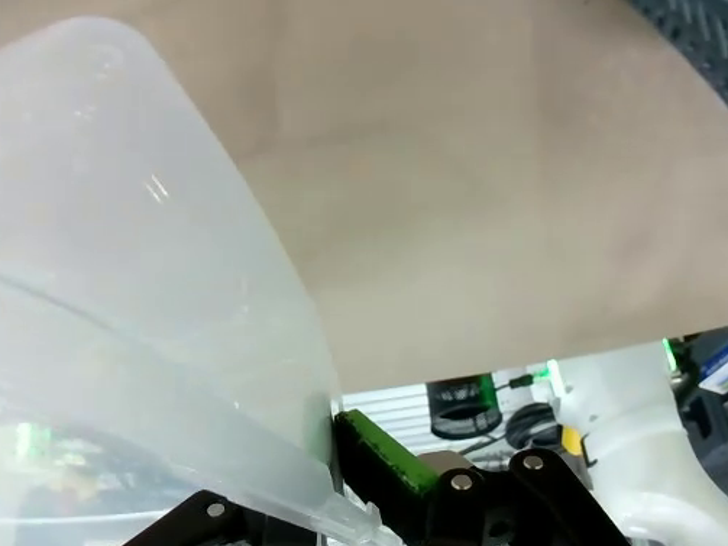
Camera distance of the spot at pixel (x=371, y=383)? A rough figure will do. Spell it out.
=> Thirty-eight centimetres.
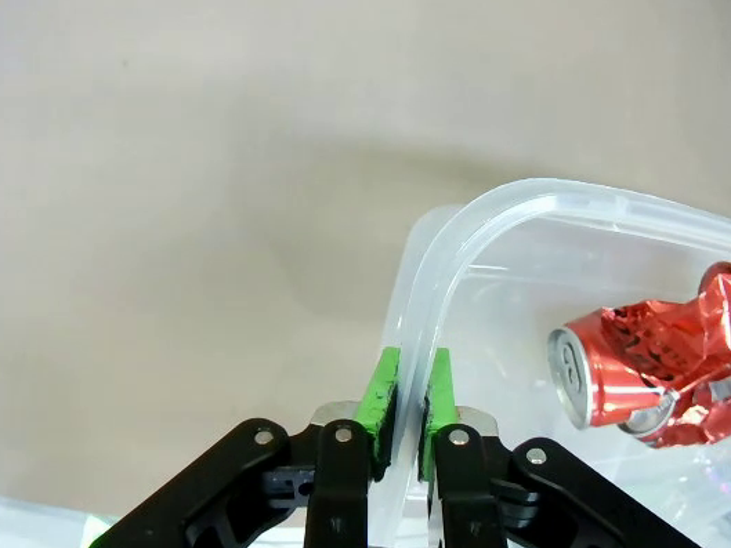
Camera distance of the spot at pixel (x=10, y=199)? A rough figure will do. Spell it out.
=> Twenty-six centimetres.
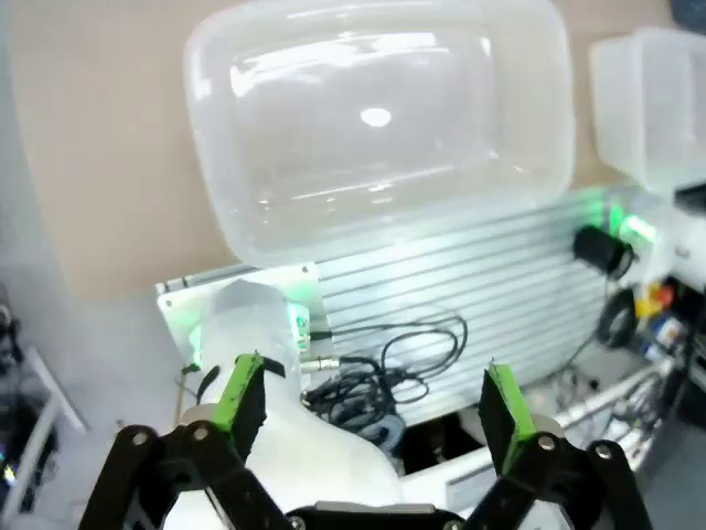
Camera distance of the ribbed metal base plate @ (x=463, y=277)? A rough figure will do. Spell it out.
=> Sixty-seven centimetres.
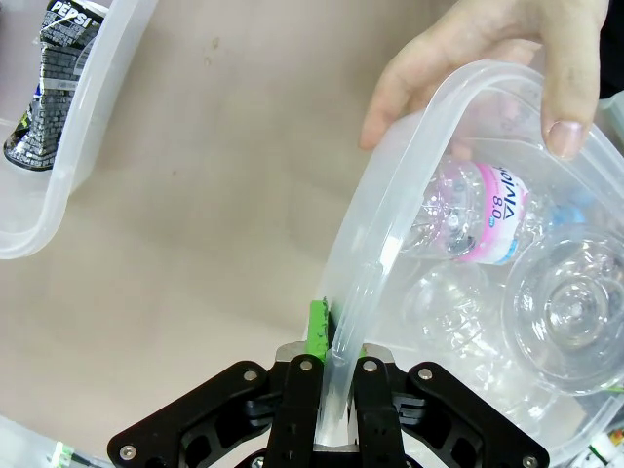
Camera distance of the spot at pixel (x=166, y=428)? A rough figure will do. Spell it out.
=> Eight centimetres.
